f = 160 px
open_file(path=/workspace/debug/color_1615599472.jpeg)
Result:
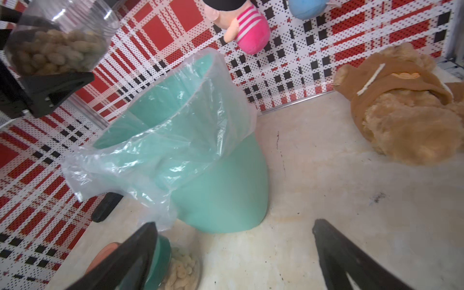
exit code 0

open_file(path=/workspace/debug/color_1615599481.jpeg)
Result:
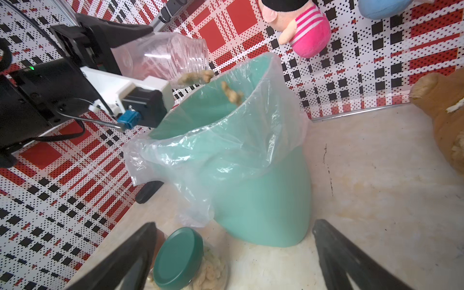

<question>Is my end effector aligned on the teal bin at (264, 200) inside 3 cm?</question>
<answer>no</answer>
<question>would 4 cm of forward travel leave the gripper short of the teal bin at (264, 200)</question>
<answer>yes</answer>
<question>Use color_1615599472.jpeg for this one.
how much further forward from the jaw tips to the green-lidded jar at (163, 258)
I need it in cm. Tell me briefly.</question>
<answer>It's 8.4 cm.</answer>
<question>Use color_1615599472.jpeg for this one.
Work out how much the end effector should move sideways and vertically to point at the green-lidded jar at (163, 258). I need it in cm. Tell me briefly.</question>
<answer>The move is 10.8 cm left and 17.0 cm down.</answer>
